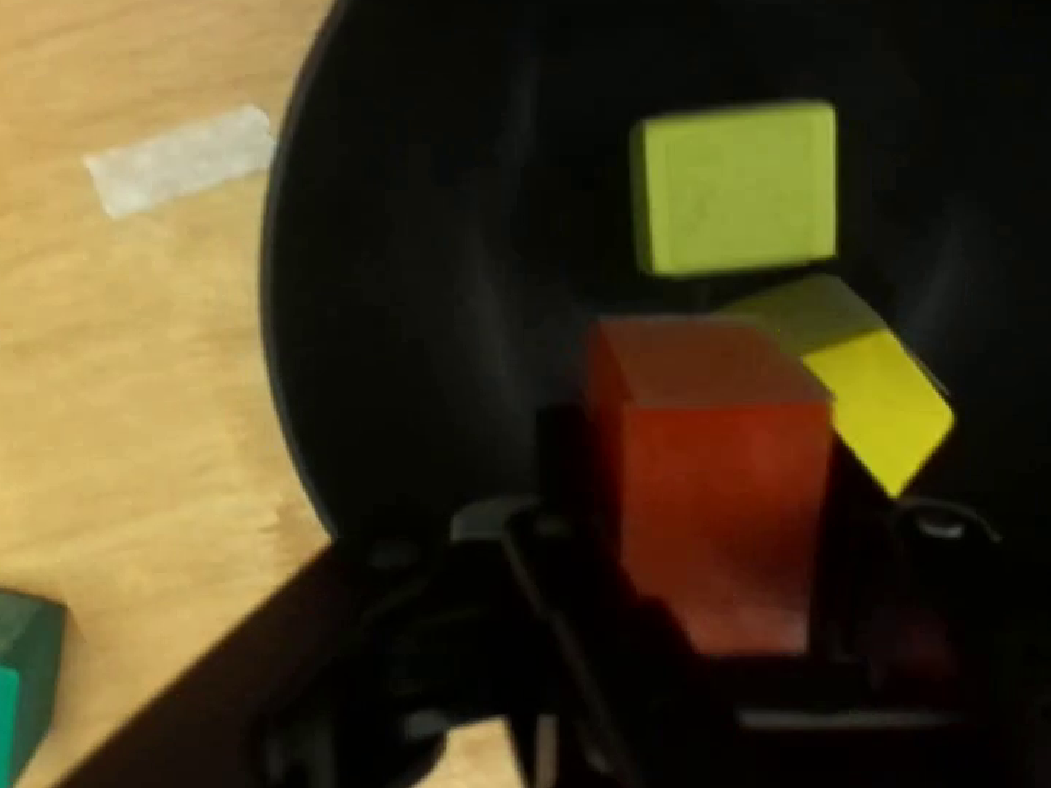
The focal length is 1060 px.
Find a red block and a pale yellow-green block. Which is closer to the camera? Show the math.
Red block: pixel (728, 518), depth ≈ 13.7 cm
Pale yellow-green block: pixel (739, 193), depth ≈ 18.9 cm
Compare the depths: 13.7 < 18.9
Answer: red block
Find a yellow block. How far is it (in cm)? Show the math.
Pixel: (890, 405)
Edge pixels: (783, 290), (928, 458)
Apparent span = √((928 - 783)² + (458 - 290)²) = 222 px
Real span ≈ 4.3 cm
Distance from the camera = focal length · real span / apparent span = 1060 · 4.3 / 222 = 20.5 cm
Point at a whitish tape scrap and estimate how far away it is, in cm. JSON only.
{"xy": [183, 158], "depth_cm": 22.2}
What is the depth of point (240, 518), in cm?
25.2
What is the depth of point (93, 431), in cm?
24.4
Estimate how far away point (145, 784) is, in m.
0.09
